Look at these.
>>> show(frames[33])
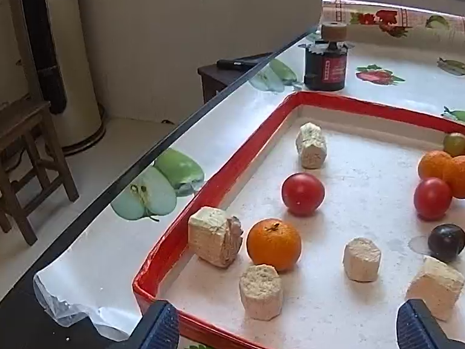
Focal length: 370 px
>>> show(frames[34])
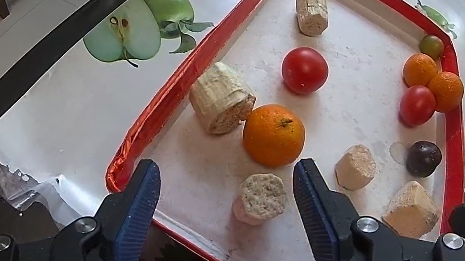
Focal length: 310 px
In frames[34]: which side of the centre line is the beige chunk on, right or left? Right
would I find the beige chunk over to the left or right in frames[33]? Right
